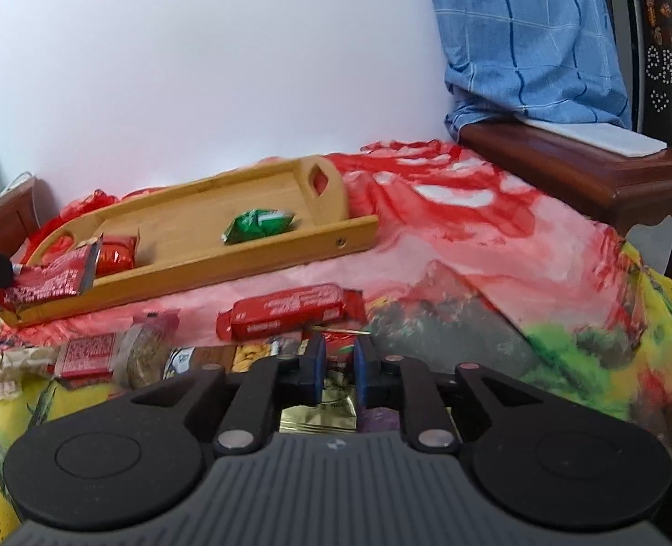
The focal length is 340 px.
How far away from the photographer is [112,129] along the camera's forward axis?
1.851 ft

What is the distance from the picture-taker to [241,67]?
1.817 ft

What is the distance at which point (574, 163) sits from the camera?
1.157 ft

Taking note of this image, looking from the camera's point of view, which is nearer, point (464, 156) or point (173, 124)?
point (464, 156)

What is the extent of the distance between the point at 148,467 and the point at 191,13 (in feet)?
2.369

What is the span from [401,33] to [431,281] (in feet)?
1.924

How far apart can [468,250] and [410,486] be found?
9.32 inches

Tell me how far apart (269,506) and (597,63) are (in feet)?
3.048

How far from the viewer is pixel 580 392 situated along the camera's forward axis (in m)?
0.141

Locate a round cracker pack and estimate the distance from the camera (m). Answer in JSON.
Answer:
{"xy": [147, 355], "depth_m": 0.177}

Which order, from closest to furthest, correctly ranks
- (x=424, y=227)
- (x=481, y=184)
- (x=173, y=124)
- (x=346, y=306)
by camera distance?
(x=346, y=306) → (x=424, y=227) → (x=481, y=184) → (x=173, y=124)

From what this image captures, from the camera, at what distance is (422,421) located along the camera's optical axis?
0.210 feet

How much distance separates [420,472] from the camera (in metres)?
0.049

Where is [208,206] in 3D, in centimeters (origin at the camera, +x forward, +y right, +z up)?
(39.3, -15.6, 8.0)

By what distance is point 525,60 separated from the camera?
51.2cm

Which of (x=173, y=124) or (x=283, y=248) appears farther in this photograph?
(x=173, y=124)

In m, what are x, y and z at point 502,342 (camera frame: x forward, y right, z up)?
(0.175, 0.093, -0.040)

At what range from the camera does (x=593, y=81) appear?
525 millimetres
